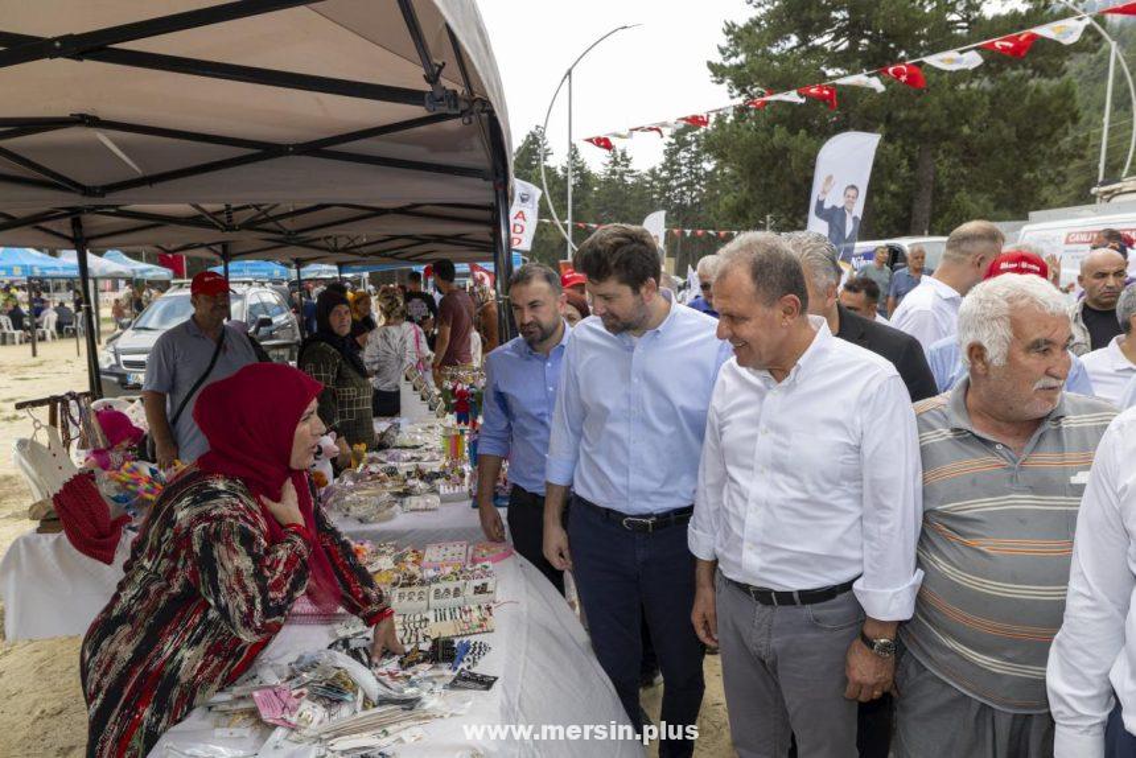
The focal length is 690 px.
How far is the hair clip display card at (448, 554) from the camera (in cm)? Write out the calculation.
Opposite edges: (423, 556), (468, 553)
Real size ≈ 18.3 cm
Size in the image = √((468 − 423)² + (556 − 553)²) = 45 px
Depth = focal length × real size ÷ size in the image = 690 × 18.3 ÷ 45 = 280.6 cm
